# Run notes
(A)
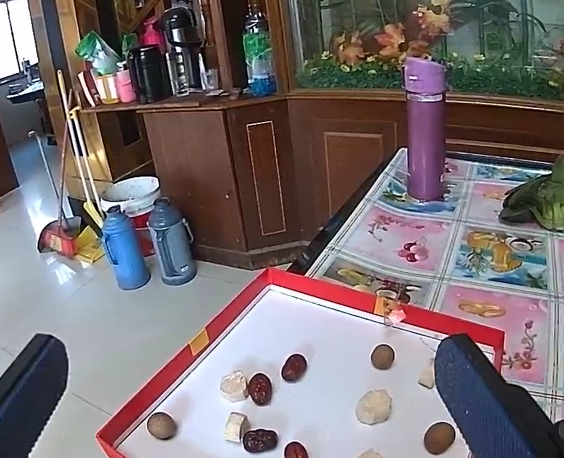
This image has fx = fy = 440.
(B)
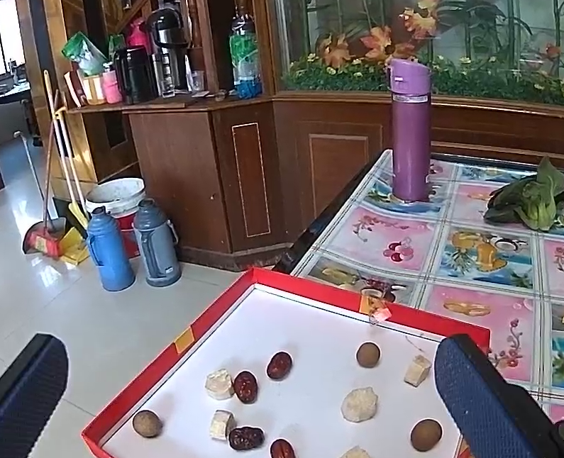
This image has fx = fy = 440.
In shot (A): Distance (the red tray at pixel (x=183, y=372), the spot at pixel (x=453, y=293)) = 30.6 cm
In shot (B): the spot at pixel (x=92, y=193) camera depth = 197.5 cm
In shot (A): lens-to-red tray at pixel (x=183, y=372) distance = 37.4 cm
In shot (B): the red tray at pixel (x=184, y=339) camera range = 38.5 cm
